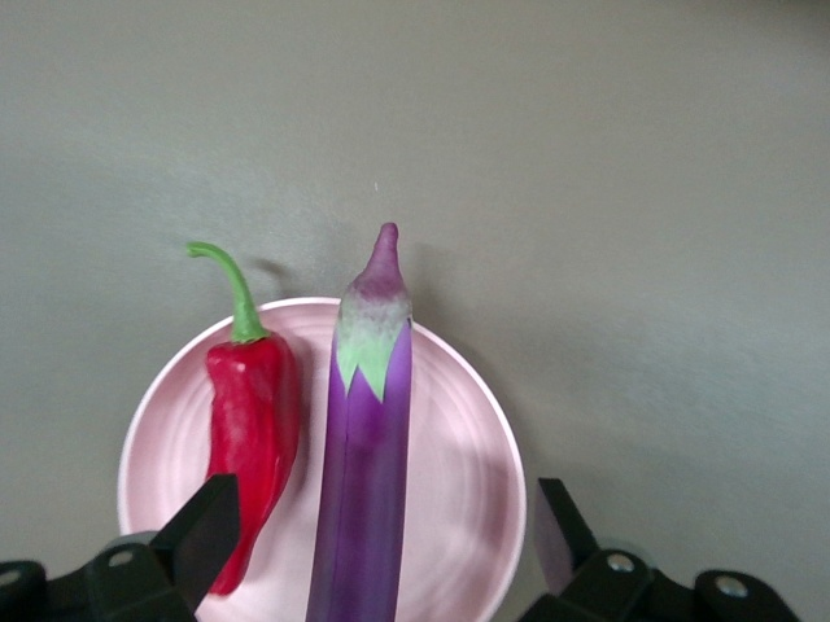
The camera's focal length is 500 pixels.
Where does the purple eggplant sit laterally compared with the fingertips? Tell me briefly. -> 1.0 centimetres to the left or so.
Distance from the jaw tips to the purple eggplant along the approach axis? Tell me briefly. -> Roughly 4.2 centimetres.
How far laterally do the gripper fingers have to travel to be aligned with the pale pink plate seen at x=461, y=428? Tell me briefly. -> About 3.1 centimetres to the right.
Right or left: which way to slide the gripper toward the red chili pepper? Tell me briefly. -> I'm going with left.
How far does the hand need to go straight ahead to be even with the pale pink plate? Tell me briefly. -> Something like 8.9 centimetres.
